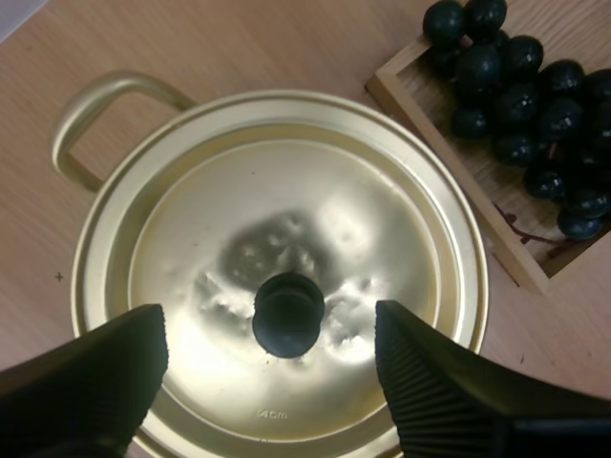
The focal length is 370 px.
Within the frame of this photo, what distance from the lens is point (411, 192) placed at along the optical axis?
15.6 centimetres

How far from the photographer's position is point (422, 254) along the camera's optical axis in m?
0.160

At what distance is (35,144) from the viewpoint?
8.34 inches

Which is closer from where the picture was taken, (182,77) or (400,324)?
(400,324)

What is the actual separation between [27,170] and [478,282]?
250 mm

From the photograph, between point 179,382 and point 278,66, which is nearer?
point 179,382

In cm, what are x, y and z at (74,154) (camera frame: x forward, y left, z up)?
(21.3, 13.8, 4.3)

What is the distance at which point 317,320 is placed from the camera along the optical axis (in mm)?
132

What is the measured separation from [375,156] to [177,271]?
94mm

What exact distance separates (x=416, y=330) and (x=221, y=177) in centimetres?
9.8

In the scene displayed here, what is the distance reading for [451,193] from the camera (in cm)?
15.4

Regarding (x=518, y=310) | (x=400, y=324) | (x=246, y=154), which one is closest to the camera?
(x=400, y=324)

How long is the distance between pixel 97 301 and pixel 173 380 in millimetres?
46

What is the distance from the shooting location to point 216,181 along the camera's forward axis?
151mm

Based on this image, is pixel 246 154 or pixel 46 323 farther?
pixel 46 323

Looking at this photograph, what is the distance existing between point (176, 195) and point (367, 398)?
12.0cm

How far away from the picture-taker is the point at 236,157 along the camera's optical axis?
151mm

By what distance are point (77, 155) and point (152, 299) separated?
11.7 centimetres

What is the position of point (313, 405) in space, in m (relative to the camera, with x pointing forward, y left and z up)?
(0.162, -0.001, -0.078)

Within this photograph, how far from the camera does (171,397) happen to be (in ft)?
0.521

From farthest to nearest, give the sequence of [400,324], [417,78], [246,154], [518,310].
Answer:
[518,310] → [417,78] → [246,154] → [400,324]

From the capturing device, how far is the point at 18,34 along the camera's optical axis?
205 millimetres

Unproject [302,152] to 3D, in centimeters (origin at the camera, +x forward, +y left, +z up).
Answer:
(15.3, 0.4, 3.1)
